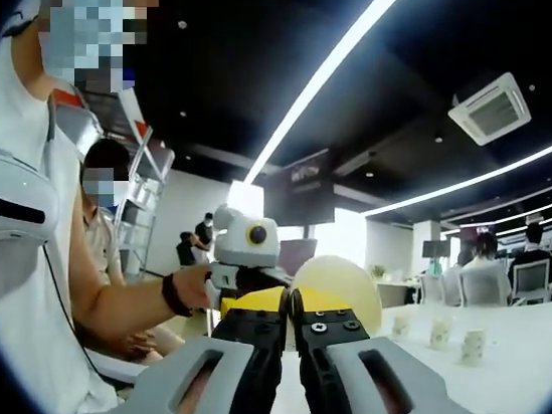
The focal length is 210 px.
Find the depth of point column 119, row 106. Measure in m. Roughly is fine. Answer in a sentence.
I'd estimate 1.3 metres.
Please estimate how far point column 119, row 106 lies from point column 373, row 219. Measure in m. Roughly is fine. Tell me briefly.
roughly 6.3 metres
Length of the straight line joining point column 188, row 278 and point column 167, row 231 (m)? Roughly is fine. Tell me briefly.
Roughly 4.8 metres in a straight line.
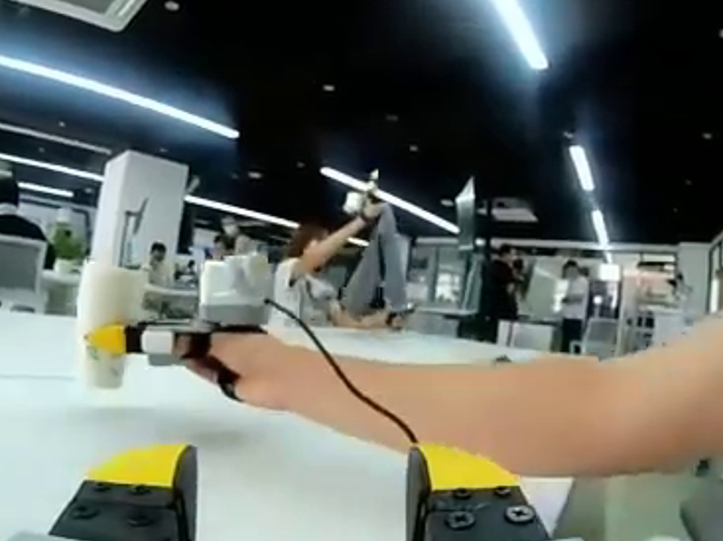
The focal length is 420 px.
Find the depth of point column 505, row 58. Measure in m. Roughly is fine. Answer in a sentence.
I'd estimate 2.7 metres.
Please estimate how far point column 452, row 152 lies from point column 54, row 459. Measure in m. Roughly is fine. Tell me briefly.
roughly 4.6 metres
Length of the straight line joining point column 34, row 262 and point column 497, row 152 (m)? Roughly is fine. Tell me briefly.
Roughly 4.3 metres in a straight line.
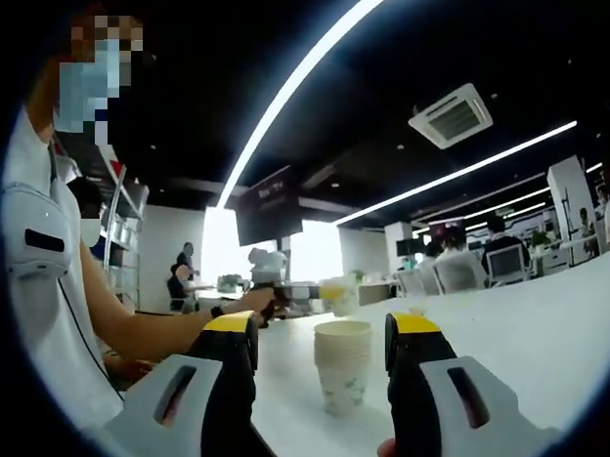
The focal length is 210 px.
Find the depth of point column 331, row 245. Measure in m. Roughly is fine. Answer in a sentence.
I'd estimate 6.4 metres.
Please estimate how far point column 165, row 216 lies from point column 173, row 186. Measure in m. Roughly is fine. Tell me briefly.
roughly 1.1 metres
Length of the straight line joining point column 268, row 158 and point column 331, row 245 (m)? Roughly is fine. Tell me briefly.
Roughly 3.6 metres in a straight line.
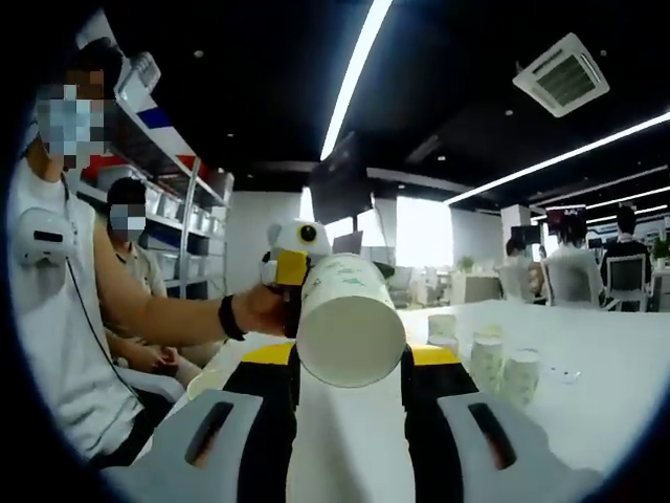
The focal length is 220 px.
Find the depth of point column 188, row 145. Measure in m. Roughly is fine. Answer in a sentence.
I'd estimate 2.7 metres.
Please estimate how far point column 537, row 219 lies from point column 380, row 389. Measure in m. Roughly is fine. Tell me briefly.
roughly 7.1 metres
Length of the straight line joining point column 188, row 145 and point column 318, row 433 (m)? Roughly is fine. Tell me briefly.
Roughly 4.1 metres in a straight line.
